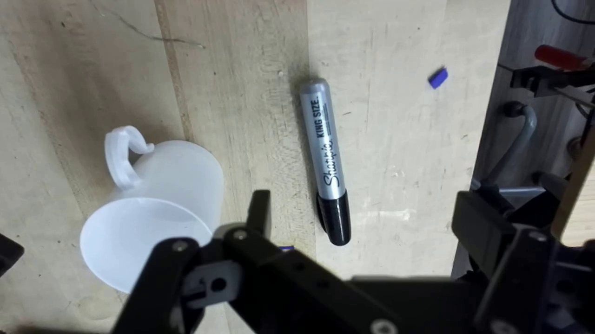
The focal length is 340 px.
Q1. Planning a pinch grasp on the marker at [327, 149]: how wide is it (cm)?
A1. 2.1 cm

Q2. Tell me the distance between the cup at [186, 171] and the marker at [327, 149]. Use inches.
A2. 3.8 in

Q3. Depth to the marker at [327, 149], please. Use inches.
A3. 9.5 in

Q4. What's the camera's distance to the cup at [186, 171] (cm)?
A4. 21.2 cm

